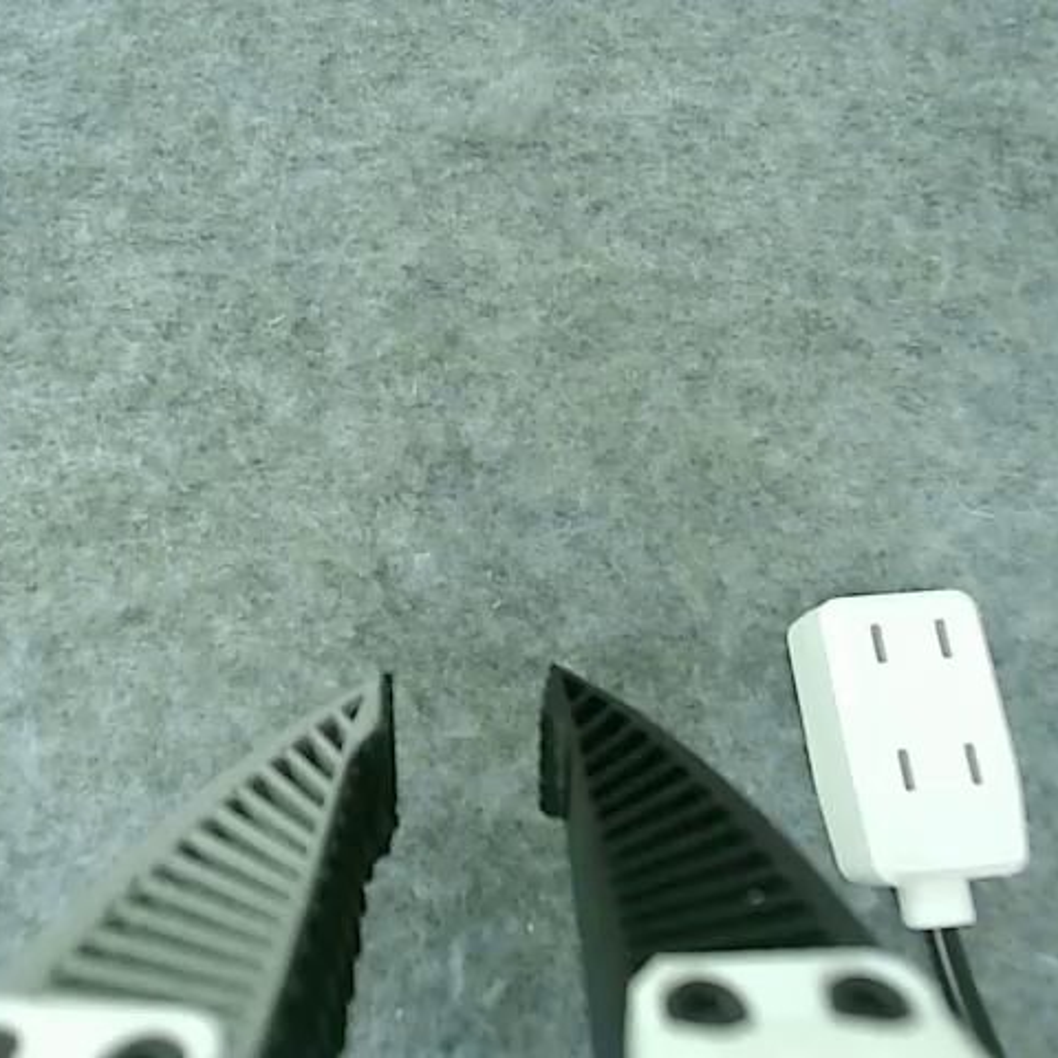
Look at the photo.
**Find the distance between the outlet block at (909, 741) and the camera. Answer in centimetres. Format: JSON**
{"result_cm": 17.0}

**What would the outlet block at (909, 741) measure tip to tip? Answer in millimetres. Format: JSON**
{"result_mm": 57}

